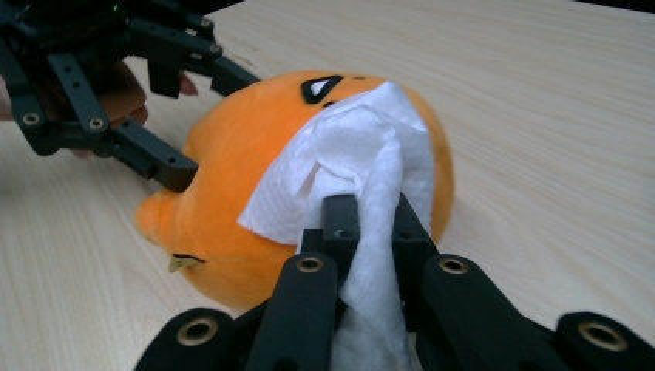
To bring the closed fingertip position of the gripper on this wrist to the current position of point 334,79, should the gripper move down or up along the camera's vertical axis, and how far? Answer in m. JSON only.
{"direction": "up", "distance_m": 0.050}

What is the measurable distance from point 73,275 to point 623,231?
32.1 centimetres

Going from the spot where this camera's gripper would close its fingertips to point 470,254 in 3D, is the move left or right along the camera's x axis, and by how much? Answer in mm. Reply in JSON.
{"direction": "right", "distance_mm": 70}

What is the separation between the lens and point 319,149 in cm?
9.7

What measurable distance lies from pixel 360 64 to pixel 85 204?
27.4 centimetres

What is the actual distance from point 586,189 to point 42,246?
35.4cm

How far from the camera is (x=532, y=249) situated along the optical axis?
182 mm

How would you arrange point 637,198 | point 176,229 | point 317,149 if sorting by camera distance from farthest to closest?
point 637,198 → point 176,229 → point 317,149

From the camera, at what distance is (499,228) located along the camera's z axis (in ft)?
0.638

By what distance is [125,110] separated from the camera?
20.5 cm

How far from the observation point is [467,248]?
0.617 ft

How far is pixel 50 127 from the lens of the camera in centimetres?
14.0

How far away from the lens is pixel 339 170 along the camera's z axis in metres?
0.095

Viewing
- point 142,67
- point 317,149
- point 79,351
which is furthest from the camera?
point 142,67

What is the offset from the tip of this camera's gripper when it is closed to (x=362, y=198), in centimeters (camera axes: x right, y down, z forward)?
(0.0, -0.3, -2.3)

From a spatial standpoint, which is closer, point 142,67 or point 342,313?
point 342,313

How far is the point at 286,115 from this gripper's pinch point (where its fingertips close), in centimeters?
4.3

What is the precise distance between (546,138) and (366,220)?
0.727 ft

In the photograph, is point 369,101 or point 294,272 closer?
point 294,272

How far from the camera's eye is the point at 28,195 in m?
0.262

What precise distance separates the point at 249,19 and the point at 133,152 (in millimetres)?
385

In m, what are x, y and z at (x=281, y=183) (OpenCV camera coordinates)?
(-0.013, -0.001, 0.100)

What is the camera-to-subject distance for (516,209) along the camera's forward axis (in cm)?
20.2

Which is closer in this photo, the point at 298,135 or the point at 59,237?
the point at 298,135

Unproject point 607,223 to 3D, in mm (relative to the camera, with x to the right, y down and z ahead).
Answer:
(159, 22, 188)

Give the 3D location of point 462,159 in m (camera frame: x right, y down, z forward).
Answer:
(0.095, -0.018, 0.235)
